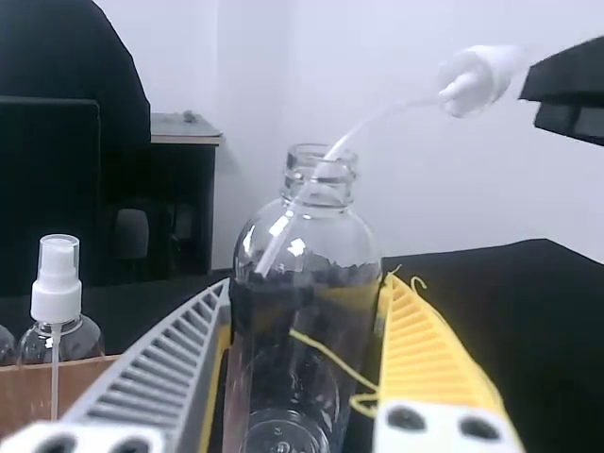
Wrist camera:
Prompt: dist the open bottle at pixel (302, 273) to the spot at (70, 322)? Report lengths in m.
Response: 0.171 m

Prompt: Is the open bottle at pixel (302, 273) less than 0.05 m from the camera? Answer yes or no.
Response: no

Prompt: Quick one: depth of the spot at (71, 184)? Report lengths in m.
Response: 0.667 m

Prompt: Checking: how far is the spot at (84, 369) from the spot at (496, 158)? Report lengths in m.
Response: 0.890 m

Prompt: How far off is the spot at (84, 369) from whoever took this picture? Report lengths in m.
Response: 0.239 m

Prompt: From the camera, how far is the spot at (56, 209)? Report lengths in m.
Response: 0.672 m

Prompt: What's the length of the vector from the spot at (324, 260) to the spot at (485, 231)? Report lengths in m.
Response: 0.936 m

